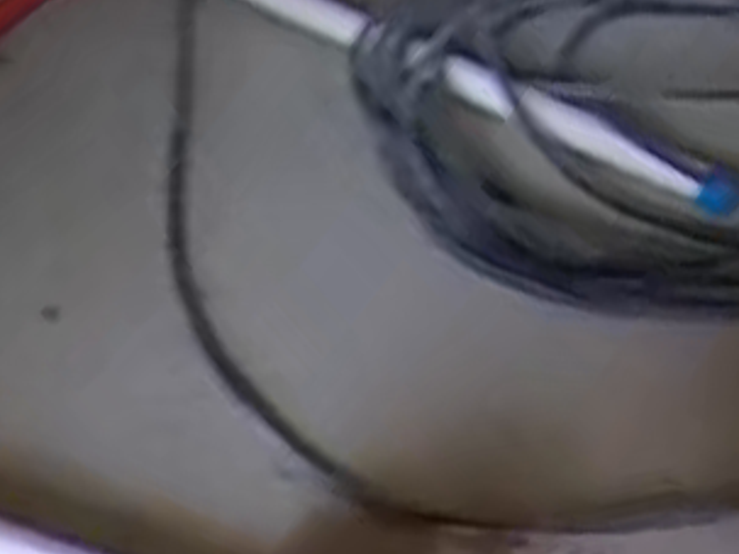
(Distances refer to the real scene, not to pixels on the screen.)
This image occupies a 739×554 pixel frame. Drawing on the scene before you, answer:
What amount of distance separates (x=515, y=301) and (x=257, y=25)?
0.294 meters

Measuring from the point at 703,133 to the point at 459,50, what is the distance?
0.171 metres

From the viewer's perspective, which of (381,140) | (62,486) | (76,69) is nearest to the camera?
(62,486)

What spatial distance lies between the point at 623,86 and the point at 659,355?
0.812ft

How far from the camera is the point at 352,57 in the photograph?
41.08 inches

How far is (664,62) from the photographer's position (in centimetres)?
105.8

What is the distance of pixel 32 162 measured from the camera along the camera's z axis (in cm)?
98.2

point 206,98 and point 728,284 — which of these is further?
point 206,98

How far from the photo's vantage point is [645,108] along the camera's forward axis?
107.5cm

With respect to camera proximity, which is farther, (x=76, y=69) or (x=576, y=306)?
(x=76, y=69)

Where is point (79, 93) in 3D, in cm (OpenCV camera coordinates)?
(-18.8, -11.9, 106.4)

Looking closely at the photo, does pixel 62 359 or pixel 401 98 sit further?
pixel 401 98

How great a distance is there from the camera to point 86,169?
0.982m

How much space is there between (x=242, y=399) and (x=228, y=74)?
0.955ft

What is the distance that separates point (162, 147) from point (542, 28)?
278 mm

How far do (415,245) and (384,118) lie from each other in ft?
0.306

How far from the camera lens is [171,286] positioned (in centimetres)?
91.0

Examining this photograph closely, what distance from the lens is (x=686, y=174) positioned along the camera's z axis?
38.63 inches

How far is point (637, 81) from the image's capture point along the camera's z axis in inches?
42.38

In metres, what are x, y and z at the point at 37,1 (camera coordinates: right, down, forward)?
(-0.230, -0.192, 1.140)

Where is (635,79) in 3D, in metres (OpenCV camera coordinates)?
(0.179, -0.134, 1.075)

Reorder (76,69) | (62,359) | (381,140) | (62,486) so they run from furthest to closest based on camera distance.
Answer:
(76,69), (381,140), (62,359), (62,486)

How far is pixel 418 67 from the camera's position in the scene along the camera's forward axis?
40.99 inches
